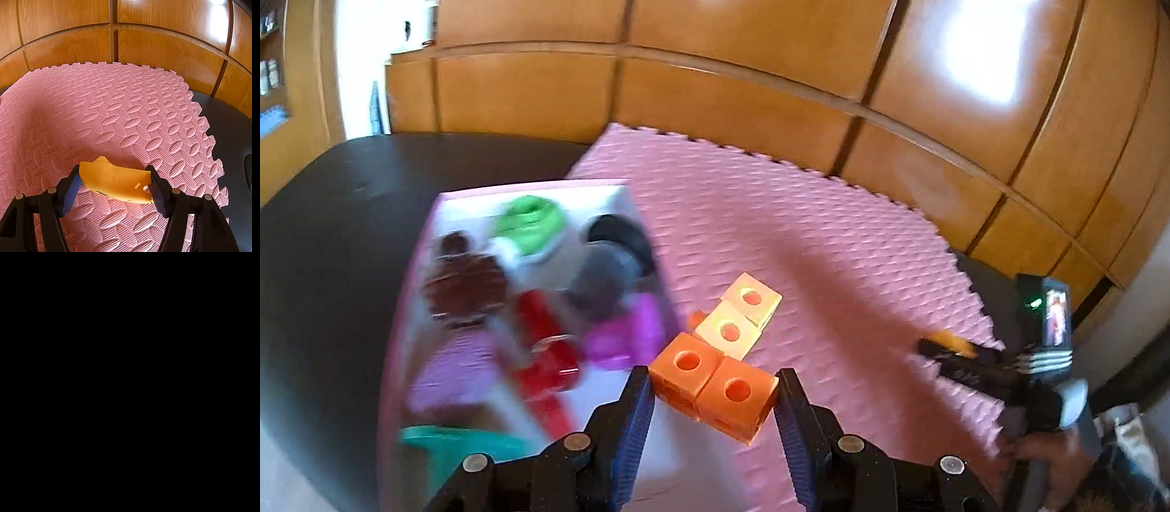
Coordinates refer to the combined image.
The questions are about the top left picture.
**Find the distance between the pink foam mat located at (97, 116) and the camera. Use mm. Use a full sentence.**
The camera sees the pink foam mat located at (97, 116) at a depth of 173mm.

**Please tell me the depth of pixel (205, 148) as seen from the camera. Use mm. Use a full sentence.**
Measured from the camera, pixel (205, 148) is 149mm away.

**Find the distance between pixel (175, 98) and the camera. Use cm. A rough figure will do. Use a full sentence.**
The camera is separated from pixel (175, 98) by 23cm.

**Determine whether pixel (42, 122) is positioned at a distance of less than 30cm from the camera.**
yes

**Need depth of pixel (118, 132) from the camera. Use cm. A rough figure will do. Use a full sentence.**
The camera sees pixel (118, 132) at a depth of 16cm.

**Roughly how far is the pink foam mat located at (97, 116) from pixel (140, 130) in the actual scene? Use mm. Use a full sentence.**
distance from the pink foam mat located at (97, 116) to pixel (140, 130) is roughly 66mm

